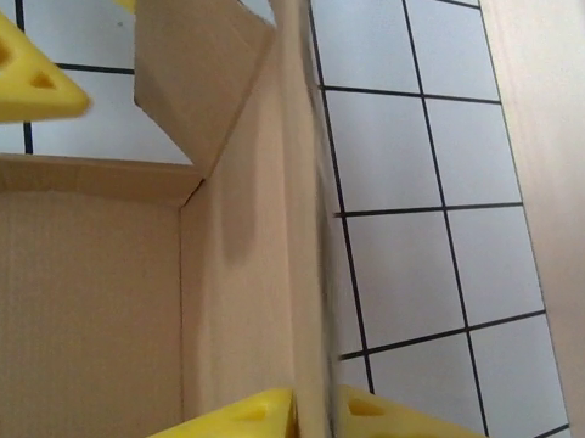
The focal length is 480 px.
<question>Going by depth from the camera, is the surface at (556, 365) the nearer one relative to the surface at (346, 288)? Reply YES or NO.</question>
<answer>NO</answer>
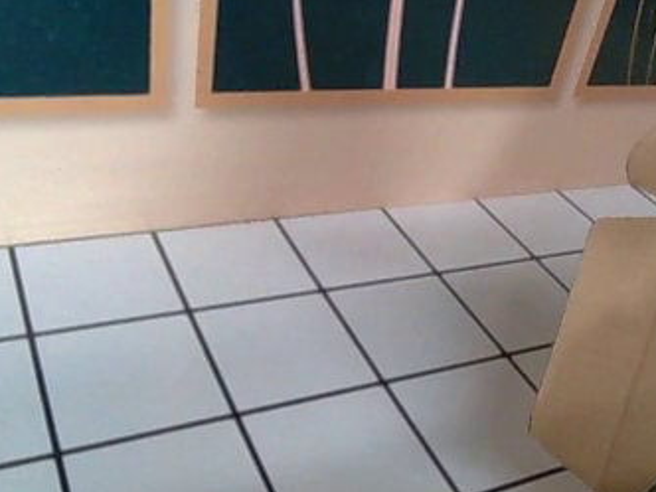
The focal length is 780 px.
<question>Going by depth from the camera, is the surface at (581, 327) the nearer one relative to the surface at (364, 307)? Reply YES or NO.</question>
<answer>YES</answer>
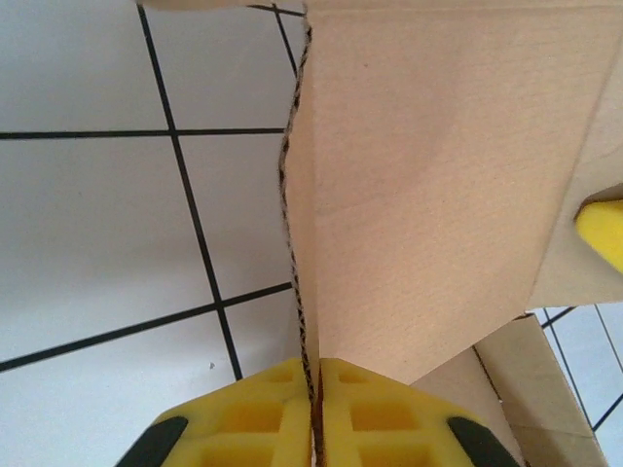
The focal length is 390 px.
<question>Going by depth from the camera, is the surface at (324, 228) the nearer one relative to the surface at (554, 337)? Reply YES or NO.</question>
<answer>YES</answer>
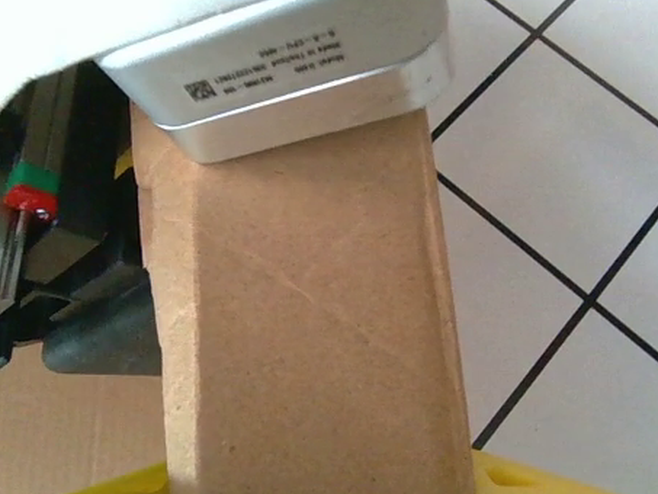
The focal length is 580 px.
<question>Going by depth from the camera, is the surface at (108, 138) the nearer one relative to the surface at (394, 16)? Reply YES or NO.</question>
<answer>NO</answer>
